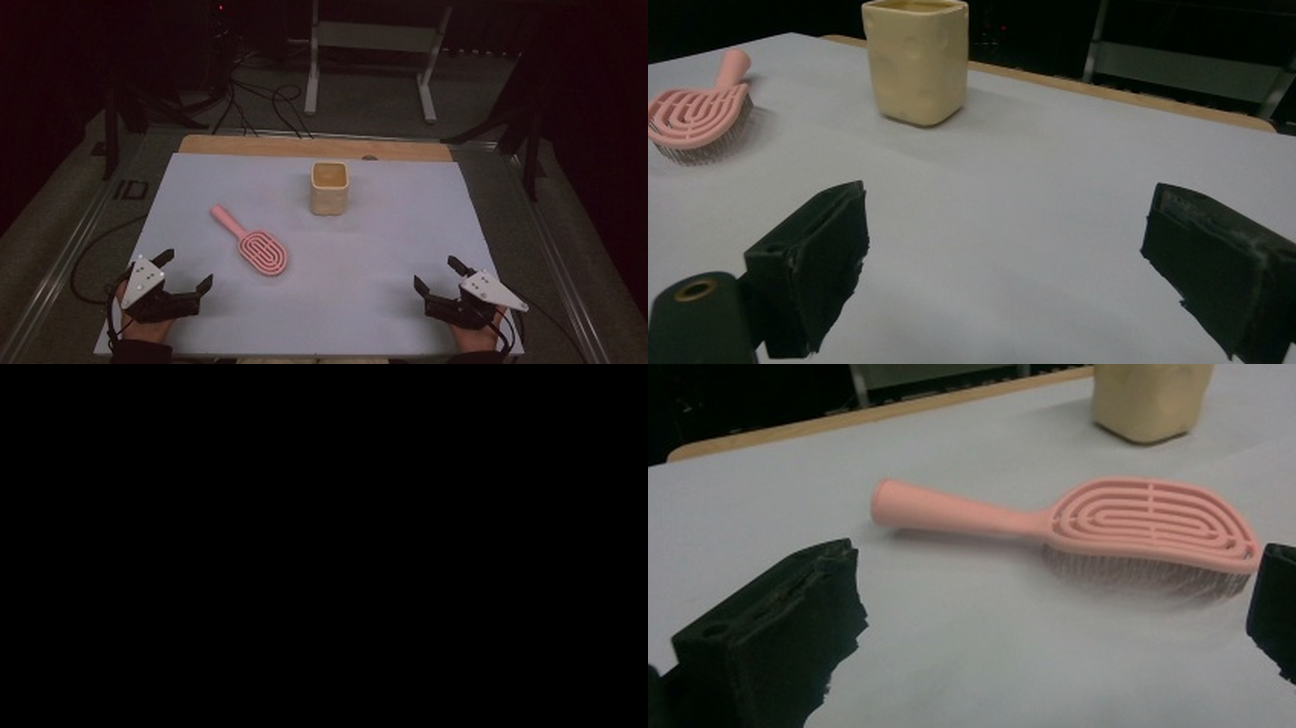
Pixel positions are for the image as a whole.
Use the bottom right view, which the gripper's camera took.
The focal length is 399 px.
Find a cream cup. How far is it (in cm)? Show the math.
Position in the image: (1157, 380)
Edge pixels: (1095, 383), (1208, 383)
Span in pixels = 1208 − 1095 = 113 px
True span ≈ 9.7 cm
Depth = focal length × true span ÷ span in pixels = 399 × 9.7 ÷ 113 = 34.3 cm
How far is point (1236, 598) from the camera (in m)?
0.22
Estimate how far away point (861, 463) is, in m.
0.34
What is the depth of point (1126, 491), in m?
0.24
